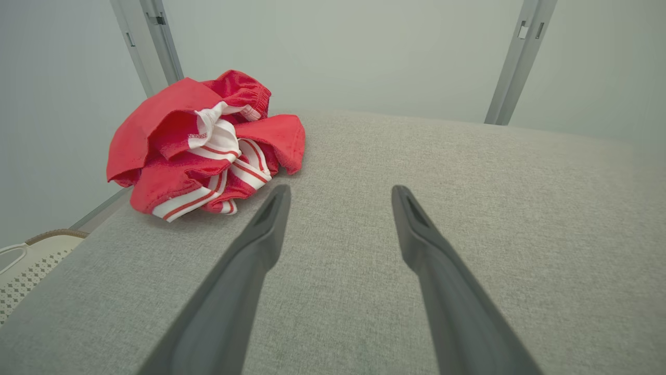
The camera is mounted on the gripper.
Q: What's the distance from my viewpoint to the garment near [203, 143]? No need to be exact.
A: 22 cm
Q: For my depth test, please say which of point [581, 111] and point [609, 34] is the farther object.
A: point [581, 111]
Q: Would you say point [486, 122] or point [362, 163] is farther from the camera?
A: point [486, 122]
Q: the depth at point [541, 165]? No need to be exact.
A: 30 cm
Q: Work out how far point [256, 234] is from the camera's viewpoint. No need to be exact.
A: 8 cm
